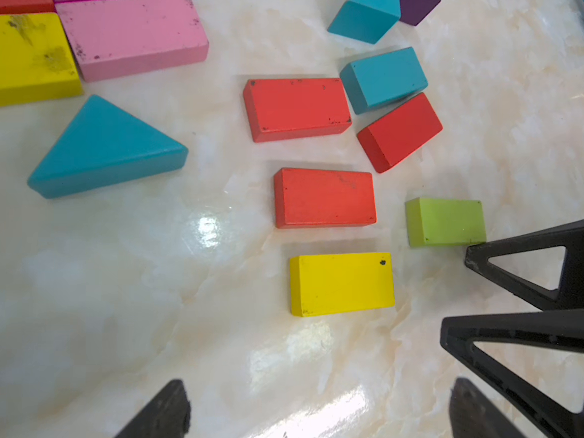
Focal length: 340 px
Query: How far should you strafe to line up with the teal brick at (383,78)? A rough figure will do.
Result: 4 centimetres to the right.
Query: Left/right offset of the teal triangle at (111,149) with respect to the end effector? A rough figure will do.
Result: 8 centimetres to the left.
Query: up or down, end-effector frame, gripper line to the teal brick at (383,78), how far
A rough figure will do.
Result: 6 centimetres up.
Query: Left of the end effector or right of it, where's the green brick at (440,221)?
Result: Right.
Query: Along the line the hand is pointing, how far ahead of the fingertips does the teal triangle at (111,149) lie? A rough figure will do.
Result: 7 centimetres.
Query: Measured only along the gripper's pointing direction, how far away from the fingertips is the green brick at (440,221)? A rough figure will do.
Result: 13 centimetres.
